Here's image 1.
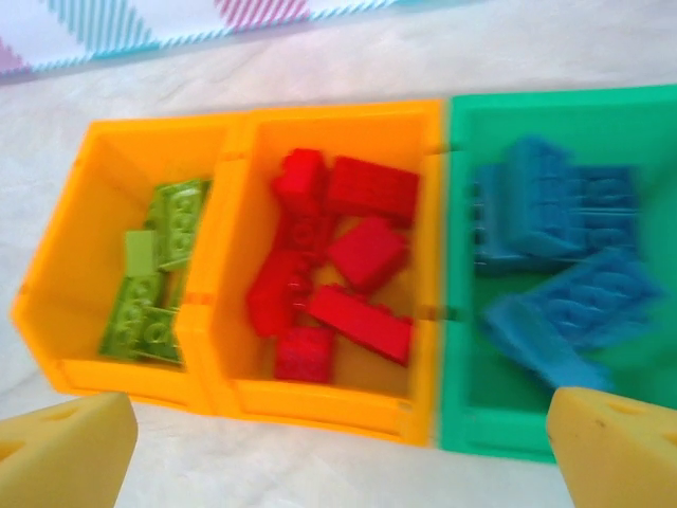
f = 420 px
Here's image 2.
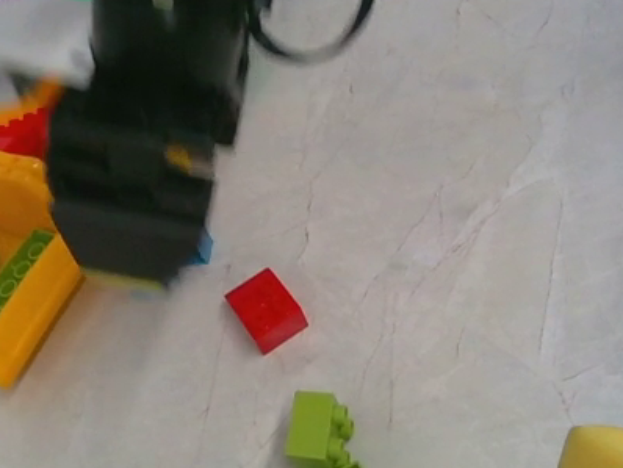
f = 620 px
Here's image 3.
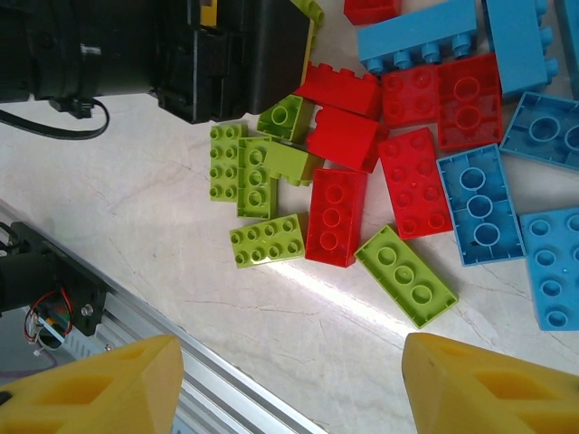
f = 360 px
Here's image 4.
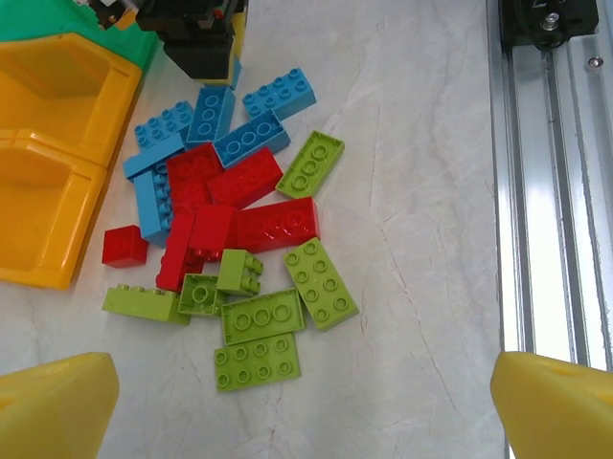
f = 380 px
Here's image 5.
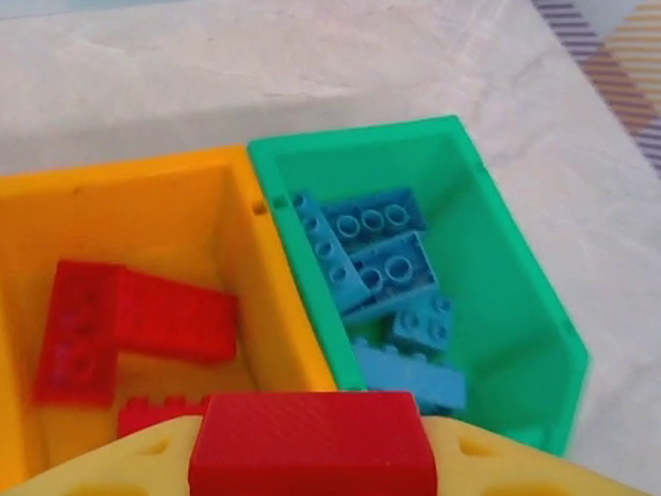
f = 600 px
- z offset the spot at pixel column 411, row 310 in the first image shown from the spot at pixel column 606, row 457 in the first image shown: 18.7 cm
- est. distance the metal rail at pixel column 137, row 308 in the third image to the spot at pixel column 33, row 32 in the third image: 30.4 cm
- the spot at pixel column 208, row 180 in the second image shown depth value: 23.0 cm
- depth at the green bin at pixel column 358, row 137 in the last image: 29.7 cm
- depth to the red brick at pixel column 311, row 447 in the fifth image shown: 7.0 cm
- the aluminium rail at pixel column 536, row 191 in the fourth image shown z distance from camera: 27.8 cm
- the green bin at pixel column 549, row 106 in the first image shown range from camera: 21.3 cm
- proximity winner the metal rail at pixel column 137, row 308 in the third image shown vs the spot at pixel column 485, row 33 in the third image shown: The spot at pixel column 485, row 33 in the third image shown
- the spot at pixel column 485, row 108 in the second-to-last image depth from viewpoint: 31.2 cm
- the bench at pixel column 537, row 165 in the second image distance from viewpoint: 38.9 cm
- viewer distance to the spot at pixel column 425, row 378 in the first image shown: 18.7 cm
